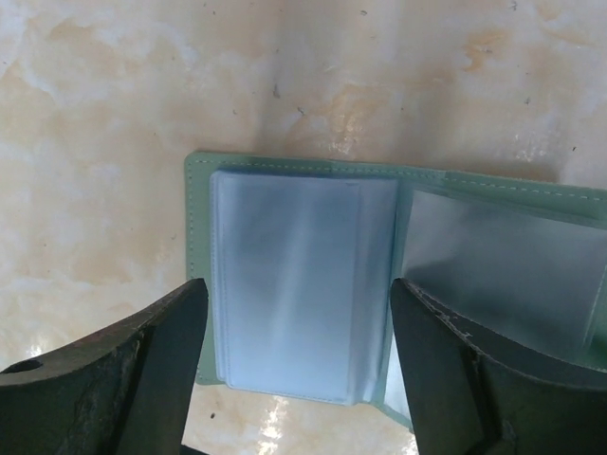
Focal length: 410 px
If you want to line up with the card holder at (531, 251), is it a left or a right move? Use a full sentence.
For alignment with the card holder at (531, 251), the direction of travel is right.

